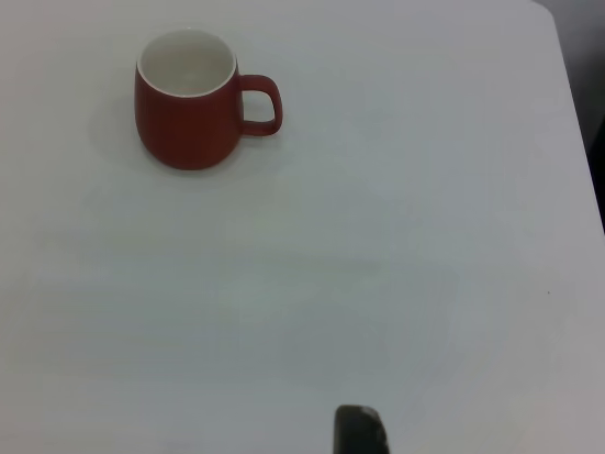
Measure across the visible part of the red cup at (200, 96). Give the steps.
Actual size ≈ 10.7 cm
Edge pixels: (167, 33), (230, 153)
Apparent size = √((230 − 167)² + (153 − 33)²) = 136 px
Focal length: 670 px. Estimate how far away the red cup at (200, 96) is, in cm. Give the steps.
Distance = focal length × actual size ÷ apparent size = 670 × 10.7 ÷ 136 = 52.7 cm
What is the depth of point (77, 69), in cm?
63.4
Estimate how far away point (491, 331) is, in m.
0.495
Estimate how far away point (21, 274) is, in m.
0.515
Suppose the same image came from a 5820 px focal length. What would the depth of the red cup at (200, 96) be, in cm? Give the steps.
Distance = focal length × actual size ÷ apparent size = 5820 × 10.7 ÷ 136 = 457.9 cm
